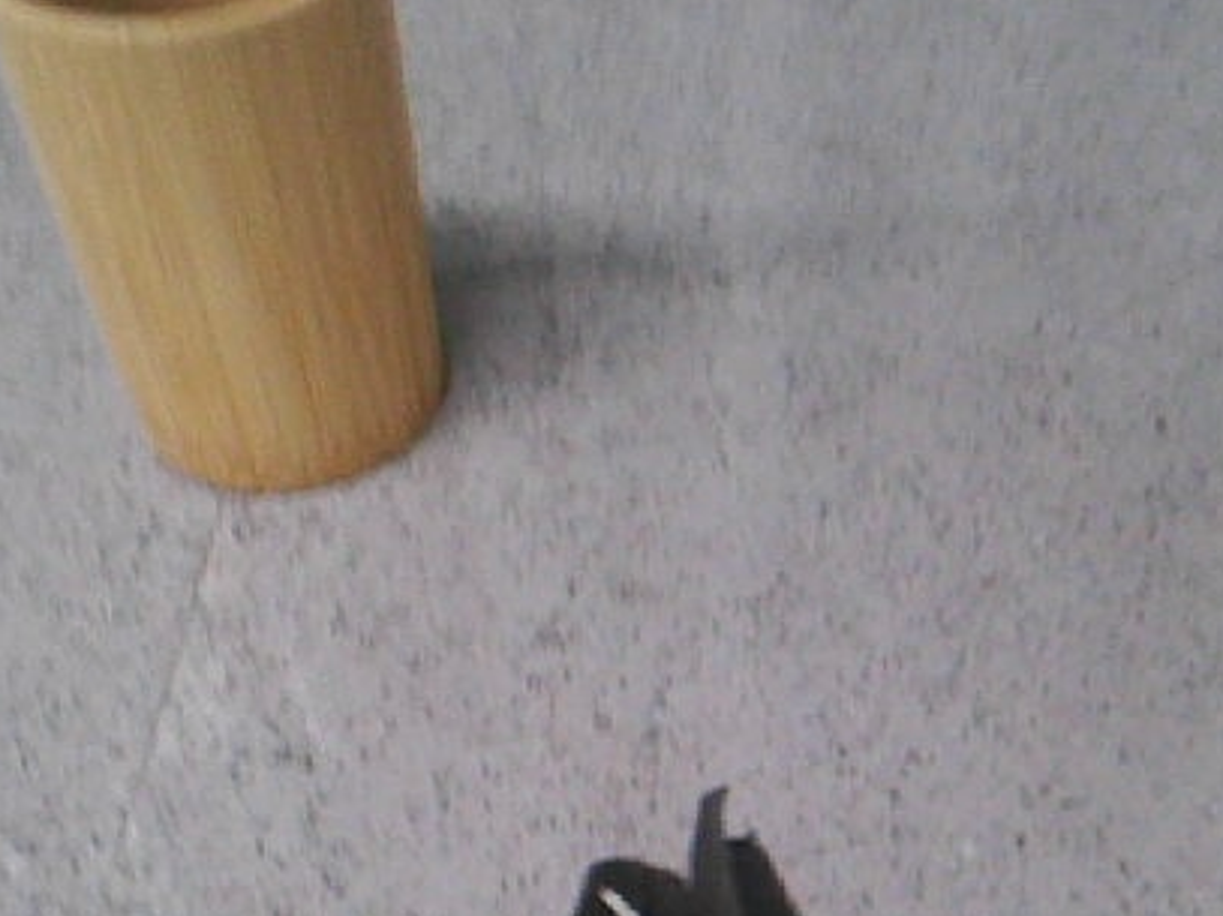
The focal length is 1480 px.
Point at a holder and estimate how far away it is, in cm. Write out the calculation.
Pixel: (229, 193)
Endpoints: (49, 198), (413, 147)
Size in pixels = sqrt((413 - 49)**2 + (198 - 147)**2) = 368 px
True size ~ 7.6 cm
Depth = focal length * true size / size in pixels = 1480 * 7.6 / 368 = 30.6 cm
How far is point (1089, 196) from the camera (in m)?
0.44
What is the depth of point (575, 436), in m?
0.38
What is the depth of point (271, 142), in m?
0.29
